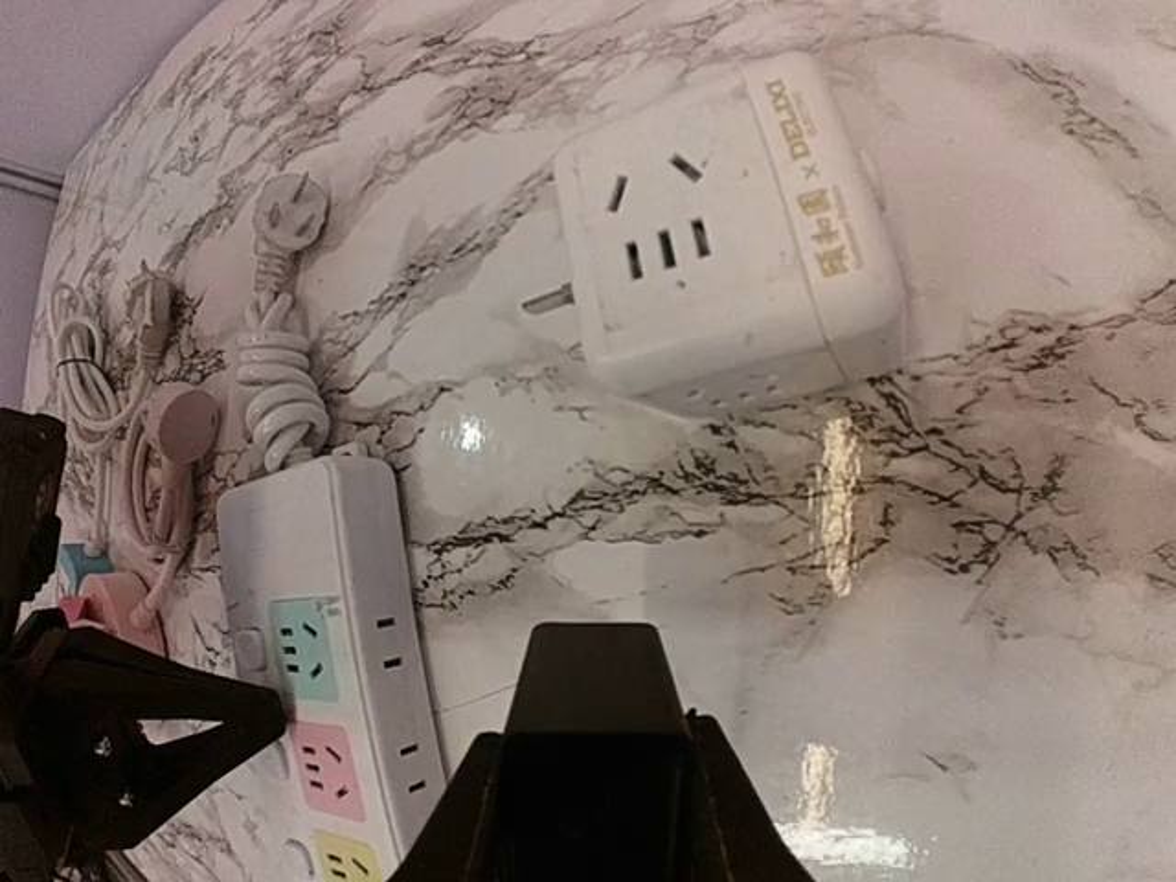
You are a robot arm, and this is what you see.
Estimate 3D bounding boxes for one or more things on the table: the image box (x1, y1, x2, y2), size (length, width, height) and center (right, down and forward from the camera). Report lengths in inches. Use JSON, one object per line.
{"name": "white cube power adapter", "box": [555, 53, 904, 417], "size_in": [2.2, 2.1, 2.3], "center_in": [1.4, -1.4, 5.0]}

